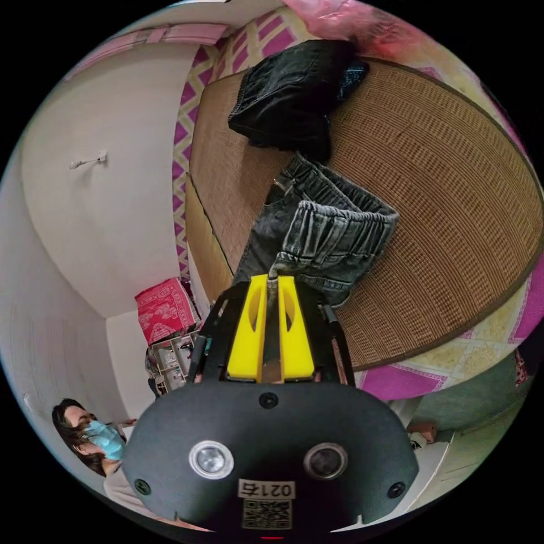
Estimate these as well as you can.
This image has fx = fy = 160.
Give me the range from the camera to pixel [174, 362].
243.2 cm
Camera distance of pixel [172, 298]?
251.8 cm
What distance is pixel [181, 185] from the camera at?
146.2 cm
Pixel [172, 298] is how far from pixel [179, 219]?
145.2 cm
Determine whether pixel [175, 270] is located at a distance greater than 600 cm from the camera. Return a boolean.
False
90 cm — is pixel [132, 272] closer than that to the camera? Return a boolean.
False
